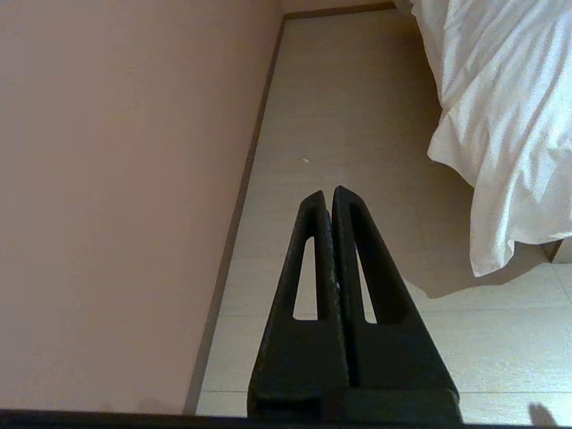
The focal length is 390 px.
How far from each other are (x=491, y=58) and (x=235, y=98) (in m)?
0.785

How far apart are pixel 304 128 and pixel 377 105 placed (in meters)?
0.326

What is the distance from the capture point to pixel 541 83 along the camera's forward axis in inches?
24.94

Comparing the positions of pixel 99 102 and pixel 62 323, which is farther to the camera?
pixel 99 102

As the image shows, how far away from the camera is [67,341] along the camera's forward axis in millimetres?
496

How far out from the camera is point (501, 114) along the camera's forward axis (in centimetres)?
67.1

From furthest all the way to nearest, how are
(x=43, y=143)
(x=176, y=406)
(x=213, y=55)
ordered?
(x=213, y=55) > (x=176, y=406) > (x=43, y=143)

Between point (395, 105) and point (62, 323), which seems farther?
point (395, 105)

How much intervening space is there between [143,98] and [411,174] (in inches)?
34.85

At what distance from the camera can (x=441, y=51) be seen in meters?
0.930

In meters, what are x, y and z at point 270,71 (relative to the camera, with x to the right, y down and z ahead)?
(-0.071, -0.686, 1.873)

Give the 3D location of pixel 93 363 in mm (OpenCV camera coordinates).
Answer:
(-269, 209, 543)

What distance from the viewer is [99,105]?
585 millimetres

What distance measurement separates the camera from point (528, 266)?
96.4 cm

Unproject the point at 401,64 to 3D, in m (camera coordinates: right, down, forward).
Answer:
(0.550, -0.716, 1.834)

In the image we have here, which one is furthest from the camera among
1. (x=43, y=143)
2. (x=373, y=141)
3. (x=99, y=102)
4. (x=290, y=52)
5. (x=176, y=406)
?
(x=290, y=52)

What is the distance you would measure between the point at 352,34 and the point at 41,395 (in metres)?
2.189

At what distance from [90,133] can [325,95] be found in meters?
1.313

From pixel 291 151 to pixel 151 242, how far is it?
84.3 centimetres

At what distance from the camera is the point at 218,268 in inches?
41.28

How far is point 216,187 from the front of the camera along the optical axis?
1.064m

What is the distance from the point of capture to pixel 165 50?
81.0cm

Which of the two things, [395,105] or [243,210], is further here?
[395,105]
